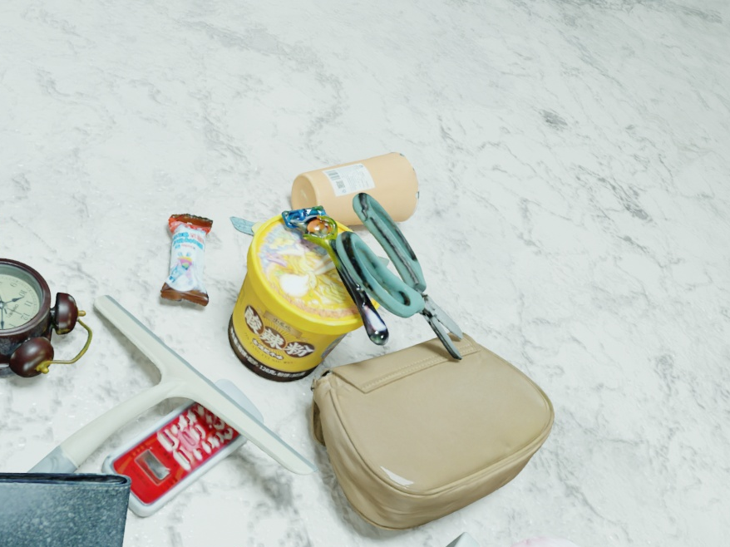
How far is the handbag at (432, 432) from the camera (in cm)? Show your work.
Edges: (338, 485), (543, 391)
Actual size across the view ≈ 19.3 cm
Size in pixels = √((543 − 338)² + (485 − 391)²) = 226 px
Focal length ≈ 760 px
Distance = focal length × actual size / size in pixels = 760 × 19.3 / 226 = 64.9 cm
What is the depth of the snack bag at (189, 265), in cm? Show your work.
Edges: (193, 215), (184, 300)
Actual size across the view ≈ 8.0 cm
Size in pixels = √((193 − 184)² + (300 − 215)²) = 85 px
Distance = focal length × actual size / size in pixels = 760 × 8.0 / 85 = 71.5 cm
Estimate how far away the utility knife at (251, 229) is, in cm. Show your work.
Edges: (231, 222), (389, 263)
Actual size across the view ≈ 17.0 cm
Size in pixels = √((389 − 231)² + (263 − 222)²) = 163 px
Distance = focal length × actual size / size in pixels = 760 × 17.0 / 163 = 79.3 cm
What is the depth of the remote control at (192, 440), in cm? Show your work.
Edges: (128, 507), (257, 408)
Actual size across the view ≈ 12.8 cm
Size in pixels = √((257 − 128)² + (507 − 408)²) = 163 px
Distance = focal length × actual size / size in pixels = 760 × 12.8 / 163 = 59.7 cm
